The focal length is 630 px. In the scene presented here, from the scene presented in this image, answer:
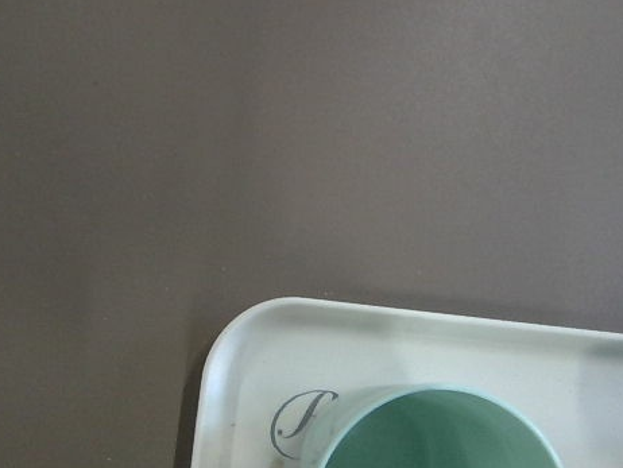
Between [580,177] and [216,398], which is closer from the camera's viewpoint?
[216,398]

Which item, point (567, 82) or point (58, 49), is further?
point (567, 82)

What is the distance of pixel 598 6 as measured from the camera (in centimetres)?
29.7

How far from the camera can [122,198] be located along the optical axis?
0.827 ft

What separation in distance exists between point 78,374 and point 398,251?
137 mm

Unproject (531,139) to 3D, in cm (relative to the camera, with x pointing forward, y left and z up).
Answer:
(28.3, -9.9, 4.3)

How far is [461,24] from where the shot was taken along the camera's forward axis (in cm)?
28.5

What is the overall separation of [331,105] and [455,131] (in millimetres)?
57

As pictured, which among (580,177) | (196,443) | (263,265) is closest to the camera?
(196,443)

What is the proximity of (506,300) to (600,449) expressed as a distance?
7.5cm

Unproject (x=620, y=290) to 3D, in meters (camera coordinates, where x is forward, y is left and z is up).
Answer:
(0.281, -0.138, -0.025)

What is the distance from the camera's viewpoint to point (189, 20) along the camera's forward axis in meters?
0.265

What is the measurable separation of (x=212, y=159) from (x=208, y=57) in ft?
0.146

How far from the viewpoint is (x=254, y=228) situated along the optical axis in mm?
259

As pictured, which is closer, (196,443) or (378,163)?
(196,443)

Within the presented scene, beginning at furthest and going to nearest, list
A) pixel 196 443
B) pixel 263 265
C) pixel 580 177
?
pixel 580 177
pixel 263 265
pixel 196 443

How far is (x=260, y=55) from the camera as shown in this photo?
268 mm

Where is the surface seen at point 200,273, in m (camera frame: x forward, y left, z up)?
(0.253, 0.045, -0.016)

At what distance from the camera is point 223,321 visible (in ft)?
0.828

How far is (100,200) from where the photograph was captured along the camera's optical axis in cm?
25.1

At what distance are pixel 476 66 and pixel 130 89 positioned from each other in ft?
0.501

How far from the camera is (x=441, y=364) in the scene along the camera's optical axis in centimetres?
26.3

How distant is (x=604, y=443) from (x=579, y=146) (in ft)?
0.428
